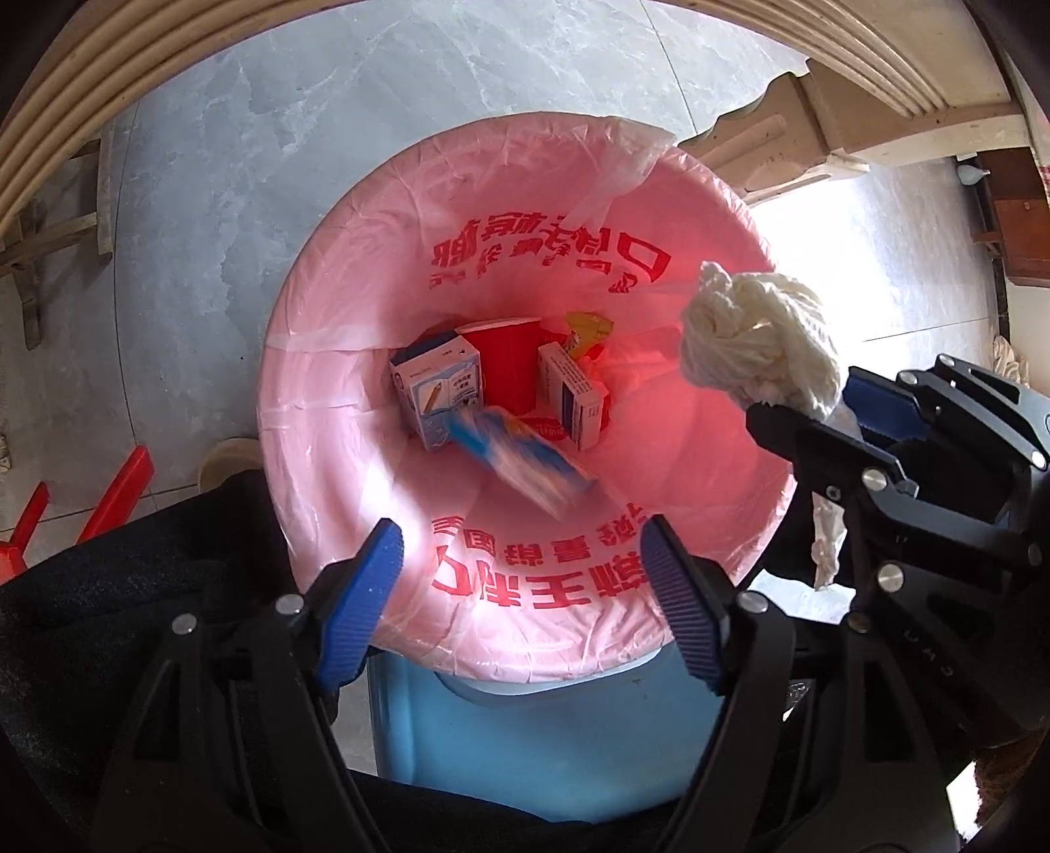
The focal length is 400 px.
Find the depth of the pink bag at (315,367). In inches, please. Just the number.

5.8

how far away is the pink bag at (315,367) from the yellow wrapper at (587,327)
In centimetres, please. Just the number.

23.7

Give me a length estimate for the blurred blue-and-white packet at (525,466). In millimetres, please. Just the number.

131

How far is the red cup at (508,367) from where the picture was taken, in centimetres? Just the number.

35.4

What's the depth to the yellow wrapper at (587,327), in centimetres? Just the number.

33.2

